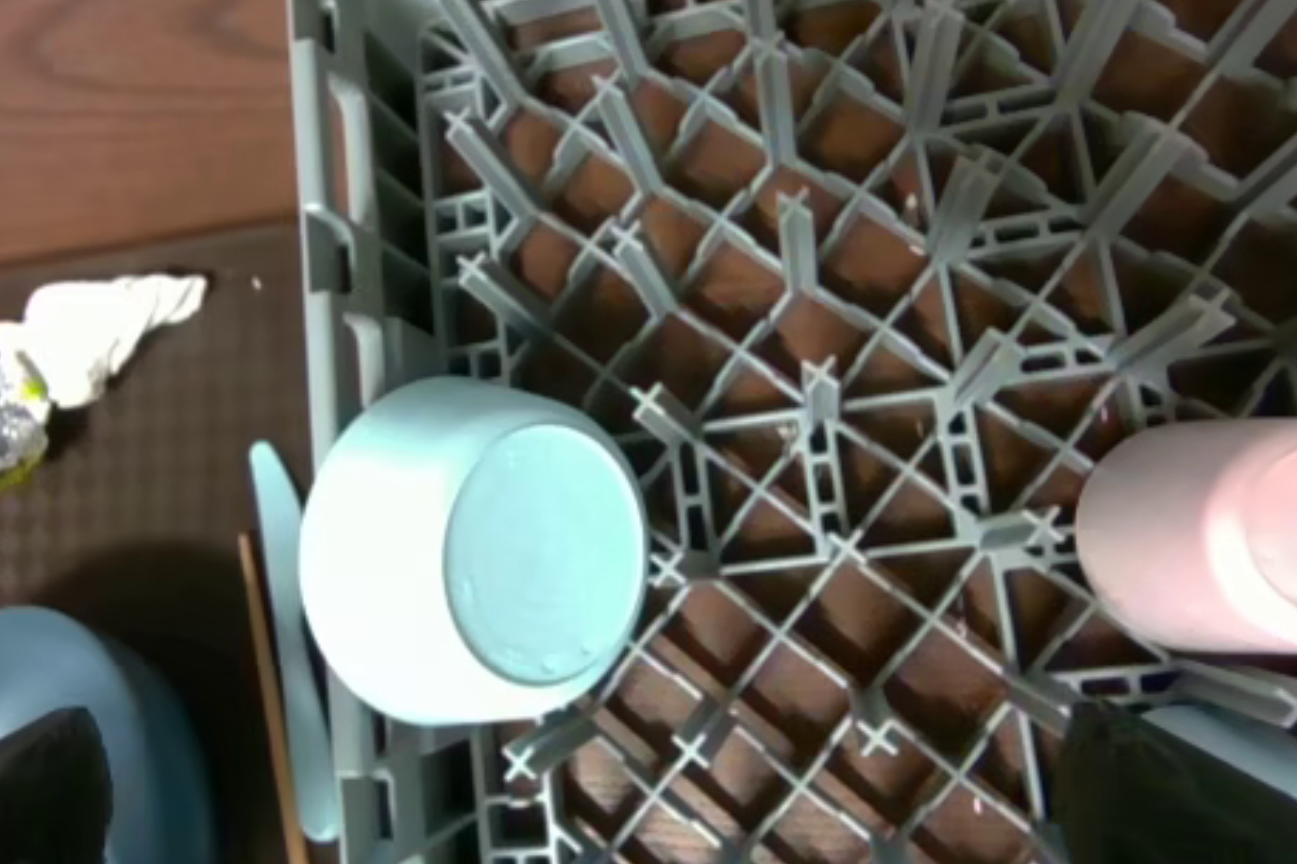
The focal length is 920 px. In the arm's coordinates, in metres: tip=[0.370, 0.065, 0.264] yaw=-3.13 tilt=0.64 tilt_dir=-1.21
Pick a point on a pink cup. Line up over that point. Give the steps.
Pink cup: at (1272, 531)
Where the gripper would land: (764, 651)
Gap right in the picture: about 0.132 m
Gap up in the picture: about 0.035 m
Picture right, in the arm's axes = (cos(yaw), sin(yaw)) = (cos(-3.13), sin(-3.13)) = (-1.000, -0.012)
Picture up, in the arm's axes = (-sin(yaw), cos(yaw)) = (0.012, -1.000)
Move = gap right * picture right + gap up * picture up = 0.132 * (-1.000, -0.012) + 0.035 * (0.012, -1.000) = (-0.132, -0.037) m
New position = tip + move = (0.370, 0.065) + (-0.132, -0.037) = (0.238, 0.028) m
Length of the move = sqrt((-0.132)^2 + (-0.037)^2) = 0.137 m
Lined up before moving (within 0.02 m)? 0.137 >= 0.02, so no
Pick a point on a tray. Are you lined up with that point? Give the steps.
Tray: at (103, 545)
Where the gripper would land: (764, 651)
Gap right in the picture: about -0.305 m
Gap up in the picture: about 0.043 m
Picture right, in the arm's axes = (cos(yaw), sin(yaw)) = (cos(-3.13), sin(-3.13)) = (-1.000, -0.012)
Picture up, in the arm's axes = (-sin(yaw), cos(yaw)) = (0.012, -1.000)
Move = gap right * picture right + gap up * picture up = -0.305 * (-1.000, -0.012) + 0.043 * (0.012, -1.000) = (0.306, -0.039) m
New position = tip + move = (0.370, 0.065) + (0.306, -0.039) = (0.676, 0.026) m
Length of the move = sqrt(0.306^2 + (-0.039)^2) = 0.308 m
Lined up (within 0.02 m)? 0.308 >= 0.02, so no
